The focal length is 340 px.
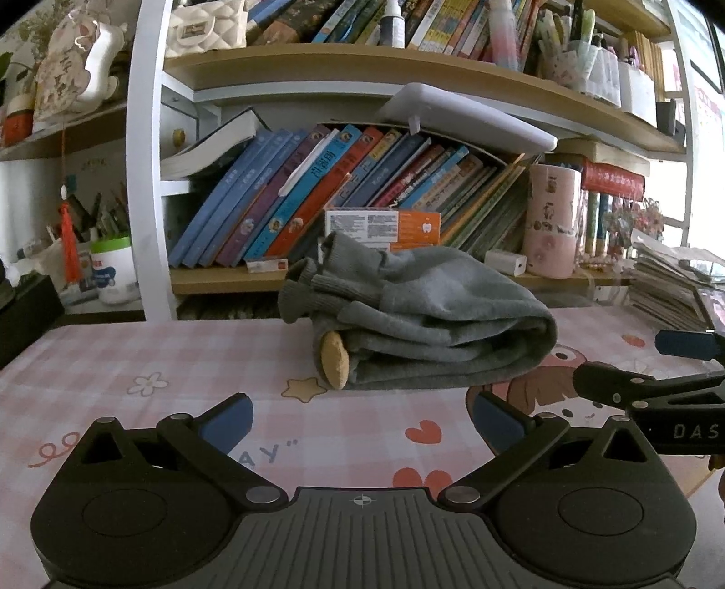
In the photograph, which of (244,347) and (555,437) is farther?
(244,347)

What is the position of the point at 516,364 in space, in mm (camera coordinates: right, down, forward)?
(131, 59, 264)

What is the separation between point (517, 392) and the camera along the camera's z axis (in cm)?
25.1

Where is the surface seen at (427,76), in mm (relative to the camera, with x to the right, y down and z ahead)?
(88, -301, 392)

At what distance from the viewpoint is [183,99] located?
384mm

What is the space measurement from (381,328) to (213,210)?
0.326 meters

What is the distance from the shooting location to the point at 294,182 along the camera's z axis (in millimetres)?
429

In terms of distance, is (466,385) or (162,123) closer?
(466,385)

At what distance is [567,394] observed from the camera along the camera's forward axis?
0.240 meters

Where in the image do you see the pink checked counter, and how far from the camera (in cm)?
(136, 354), 29.3 cm

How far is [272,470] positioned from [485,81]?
0.503 metres

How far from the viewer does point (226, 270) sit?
444 millimetres

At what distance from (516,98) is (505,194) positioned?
16.4 cm

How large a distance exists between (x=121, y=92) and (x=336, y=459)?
51.4 cm

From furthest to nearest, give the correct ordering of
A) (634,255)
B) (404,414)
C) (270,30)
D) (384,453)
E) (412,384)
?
(634,255), (270,30), (412,384), (404,414), (384,453)

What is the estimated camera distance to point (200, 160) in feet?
1.192

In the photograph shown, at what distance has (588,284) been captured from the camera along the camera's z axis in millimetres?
459

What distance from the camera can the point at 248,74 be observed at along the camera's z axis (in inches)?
14.76
